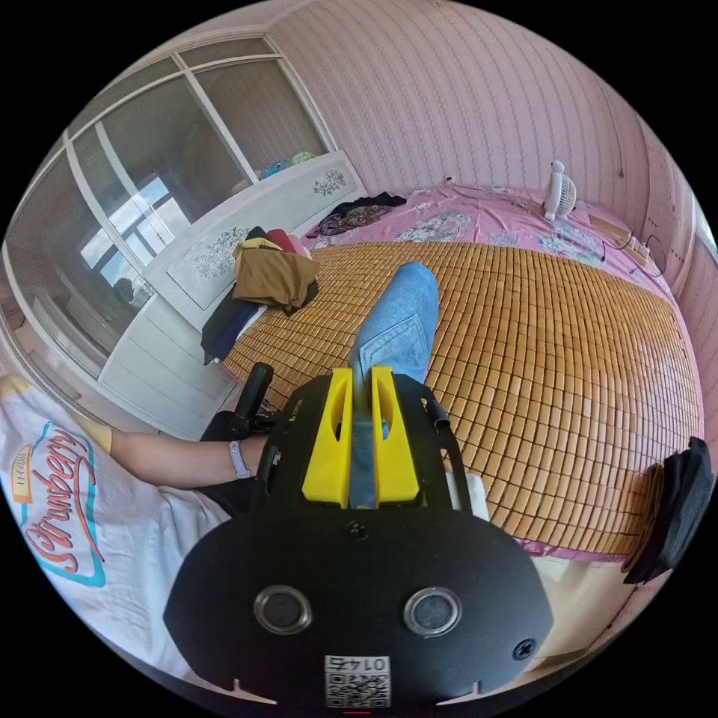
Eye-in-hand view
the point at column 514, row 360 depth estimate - 40.7 cm
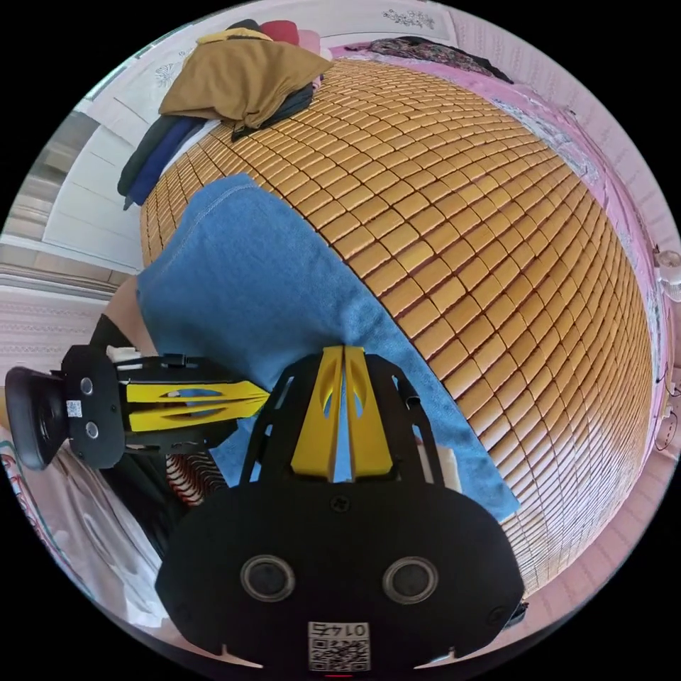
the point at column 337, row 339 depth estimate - 18.2 cm
